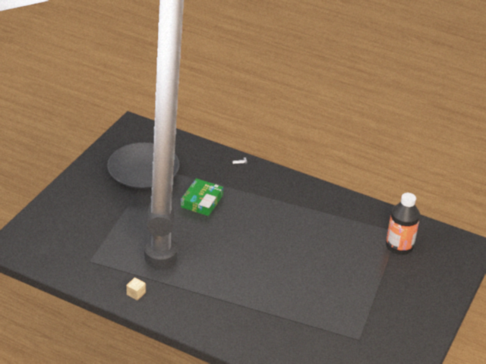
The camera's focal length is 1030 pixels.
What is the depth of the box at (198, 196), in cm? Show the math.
Physical span ~ 7.7 cm
Opposite edges: (186, 192), (217, 202)
Span in the image = sqrt((217 - 186)**2 + (202 - 192)**2) = 33 px
Distance = focal length * physical span / span in the image = 1030 * 7.7 / 33 = 240.3 cm
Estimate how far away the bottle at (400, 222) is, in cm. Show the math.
Physical span ~ 6.1 cm
Opposite edges: (389, 221), (417, 226)
Span in the image = sqrt((417 - 389)**2 + (226 - 221)**2) = 28 px
Distance = focal length * physical span / span in the image = 1030 * 6.1 / 28 = 224.4 cm
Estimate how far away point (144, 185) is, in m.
2.459
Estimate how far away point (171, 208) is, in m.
2.204
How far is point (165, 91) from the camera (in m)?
1.966
